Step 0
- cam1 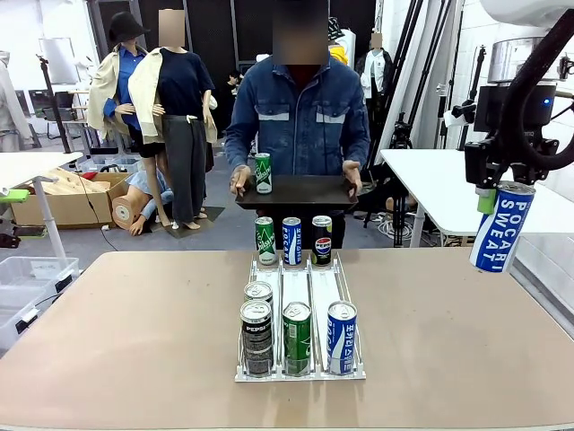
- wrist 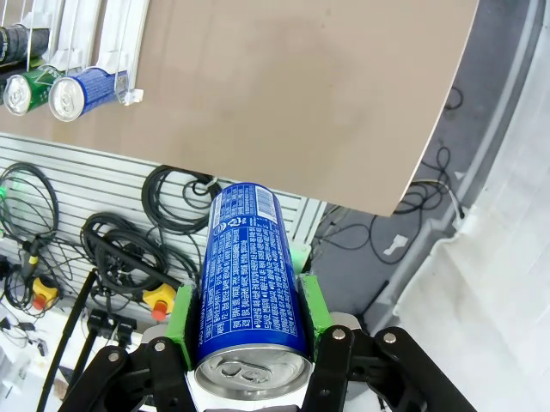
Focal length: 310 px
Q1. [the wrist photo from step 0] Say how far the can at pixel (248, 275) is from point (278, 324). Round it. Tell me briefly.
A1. Roughly 3 centimetres in a straight line.

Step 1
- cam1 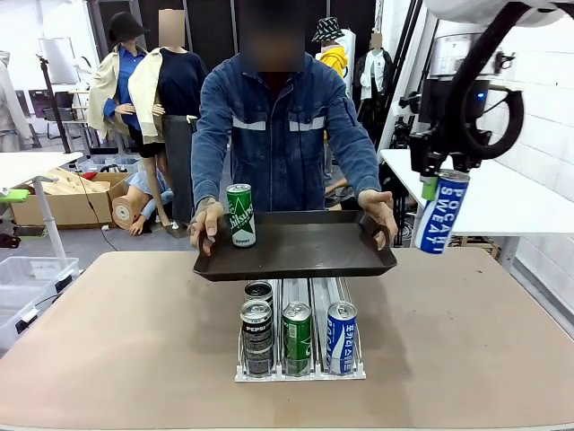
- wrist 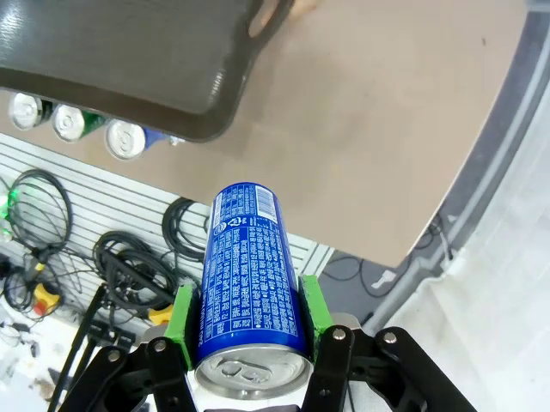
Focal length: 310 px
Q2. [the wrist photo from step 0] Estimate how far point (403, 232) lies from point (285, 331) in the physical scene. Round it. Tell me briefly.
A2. Around 171 centimetres, point to point.

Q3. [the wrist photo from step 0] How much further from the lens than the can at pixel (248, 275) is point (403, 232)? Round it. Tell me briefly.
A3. Roughly 153 centimetres farther from the camera.

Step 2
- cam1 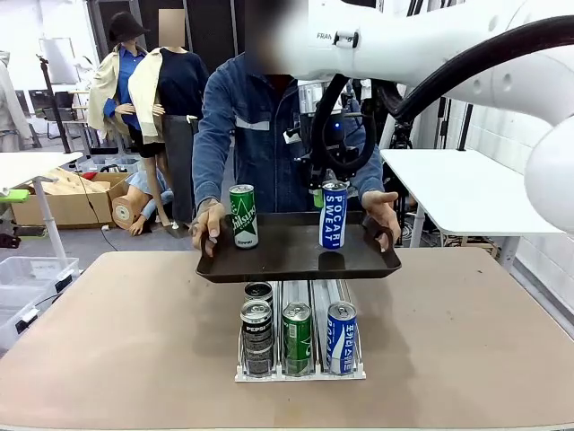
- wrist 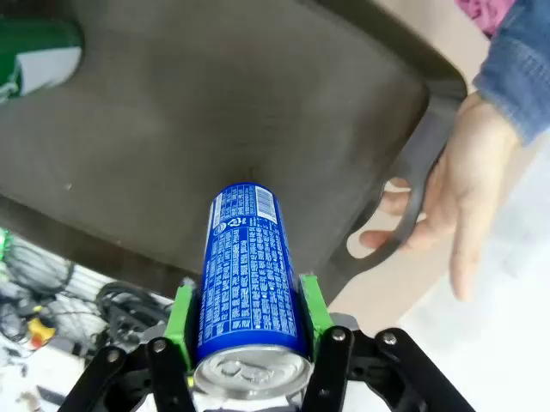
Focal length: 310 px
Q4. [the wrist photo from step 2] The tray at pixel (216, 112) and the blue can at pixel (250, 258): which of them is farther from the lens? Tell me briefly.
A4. Probably the tray.

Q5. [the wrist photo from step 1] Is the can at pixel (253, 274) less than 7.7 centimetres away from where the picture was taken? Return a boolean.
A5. False

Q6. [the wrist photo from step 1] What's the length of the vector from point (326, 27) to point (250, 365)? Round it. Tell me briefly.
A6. My estimate is 43 centimetres.

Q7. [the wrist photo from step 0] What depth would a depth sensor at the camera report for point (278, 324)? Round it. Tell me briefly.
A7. Approximately 11 centimetres.

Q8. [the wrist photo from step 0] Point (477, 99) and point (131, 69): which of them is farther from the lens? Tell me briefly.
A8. point (477, 99)

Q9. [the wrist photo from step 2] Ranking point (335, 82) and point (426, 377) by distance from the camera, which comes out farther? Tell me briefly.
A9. I'd go with point (335, 82).

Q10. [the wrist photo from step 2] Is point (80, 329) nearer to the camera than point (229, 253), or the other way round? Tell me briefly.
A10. Going with point (229, 253).

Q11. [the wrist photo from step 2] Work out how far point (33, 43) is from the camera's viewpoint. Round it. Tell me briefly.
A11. About 11 centimetres from the camera.

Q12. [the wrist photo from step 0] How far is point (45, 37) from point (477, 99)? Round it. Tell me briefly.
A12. Just about 167 centimetres.

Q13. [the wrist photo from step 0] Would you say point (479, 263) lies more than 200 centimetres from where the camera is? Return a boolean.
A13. False

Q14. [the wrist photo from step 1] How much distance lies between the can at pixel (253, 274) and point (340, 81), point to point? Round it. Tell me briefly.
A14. I get 38 centimetres.

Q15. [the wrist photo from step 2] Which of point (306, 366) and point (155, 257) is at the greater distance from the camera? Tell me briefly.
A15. Point (155, 257) sits farther back.

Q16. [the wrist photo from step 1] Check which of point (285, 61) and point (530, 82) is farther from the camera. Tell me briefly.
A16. That would be point (530, 82).

